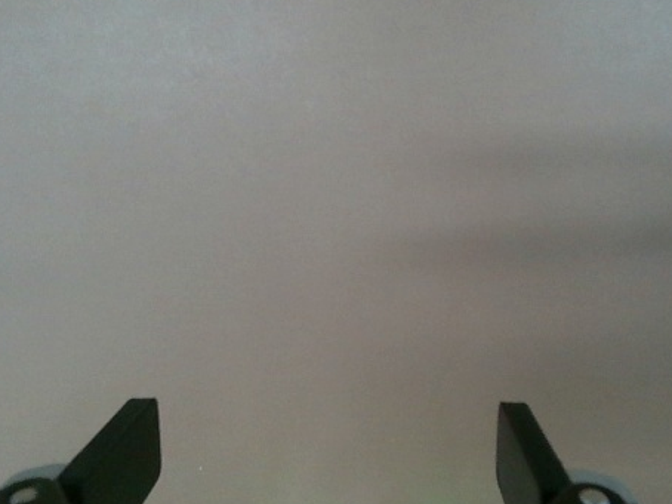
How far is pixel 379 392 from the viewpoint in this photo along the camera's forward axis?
0.66 meters

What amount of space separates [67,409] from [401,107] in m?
0.51

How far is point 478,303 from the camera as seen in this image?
0.62 metres

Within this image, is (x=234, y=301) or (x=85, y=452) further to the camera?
(x=234, y=301)

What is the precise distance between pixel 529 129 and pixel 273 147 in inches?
10.39

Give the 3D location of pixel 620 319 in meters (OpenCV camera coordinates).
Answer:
(0.315, 0.075, 0.620)

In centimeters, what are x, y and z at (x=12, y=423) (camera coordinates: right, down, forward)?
(-37.3, 19.7, 68.9)

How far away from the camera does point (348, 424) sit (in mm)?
668

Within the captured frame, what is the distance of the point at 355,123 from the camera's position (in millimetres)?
577

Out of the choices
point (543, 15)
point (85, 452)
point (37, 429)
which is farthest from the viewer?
point (37, 429)

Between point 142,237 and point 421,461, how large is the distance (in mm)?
404

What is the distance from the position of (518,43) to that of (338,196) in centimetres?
23.8

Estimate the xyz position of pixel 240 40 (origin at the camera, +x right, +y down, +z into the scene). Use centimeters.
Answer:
(-9.5, -21.1, 56.8)

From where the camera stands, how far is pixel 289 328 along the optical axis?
0.64 metres

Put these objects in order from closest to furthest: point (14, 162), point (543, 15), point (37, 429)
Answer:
point (543, 15), point (14, 162), point (37, 429)

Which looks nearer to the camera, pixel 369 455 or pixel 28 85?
pixel 28 85

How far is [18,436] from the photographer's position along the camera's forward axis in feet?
2.27

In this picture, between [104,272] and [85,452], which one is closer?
[85,452]

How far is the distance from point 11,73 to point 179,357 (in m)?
0.35

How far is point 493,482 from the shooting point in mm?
678

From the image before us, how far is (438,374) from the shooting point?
0.65m

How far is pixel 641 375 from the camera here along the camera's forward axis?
25.00 inches

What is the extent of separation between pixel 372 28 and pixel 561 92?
202mm
